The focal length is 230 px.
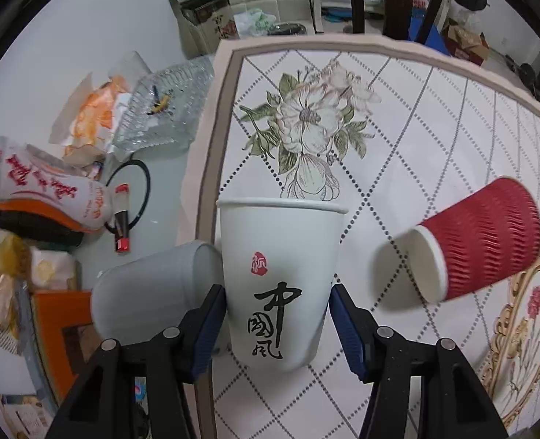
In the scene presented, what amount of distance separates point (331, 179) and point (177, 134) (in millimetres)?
177

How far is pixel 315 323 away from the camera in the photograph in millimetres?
98

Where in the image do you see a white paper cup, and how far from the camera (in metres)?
(279, 274), 0.088 metres

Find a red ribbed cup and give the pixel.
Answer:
(484, 237)

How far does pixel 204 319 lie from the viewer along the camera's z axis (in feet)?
0.269

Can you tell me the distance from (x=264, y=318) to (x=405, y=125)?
0.226 m

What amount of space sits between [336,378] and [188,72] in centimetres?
38.8

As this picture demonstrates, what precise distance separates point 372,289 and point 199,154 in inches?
8.37

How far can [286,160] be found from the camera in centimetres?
20.4

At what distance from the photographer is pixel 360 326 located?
76 millimetres

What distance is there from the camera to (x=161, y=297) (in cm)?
12.0

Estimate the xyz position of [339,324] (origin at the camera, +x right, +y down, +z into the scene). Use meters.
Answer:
(0.032, 0.048, 0.092)

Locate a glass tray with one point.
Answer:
[165, 102]

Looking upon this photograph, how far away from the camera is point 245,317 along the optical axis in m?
0.095

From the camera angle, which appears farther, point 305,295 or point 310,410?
point 310,410

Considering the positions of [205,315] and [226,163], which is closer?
[205,315]

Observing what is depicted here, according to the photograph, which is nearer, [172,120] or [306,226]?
[306,226]

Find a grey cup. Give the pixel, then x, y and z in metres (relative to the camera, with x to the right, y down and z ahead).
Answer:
[154,289], at (-0.071, 0.042, 0.121)

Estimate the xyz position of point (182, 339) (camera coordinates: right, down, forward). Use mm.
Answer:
(-33, 44, 71)

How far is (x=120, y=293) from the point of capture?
125 mm

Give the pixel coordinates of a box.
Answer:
(206,21)

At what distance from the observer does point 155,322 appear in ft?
0.392
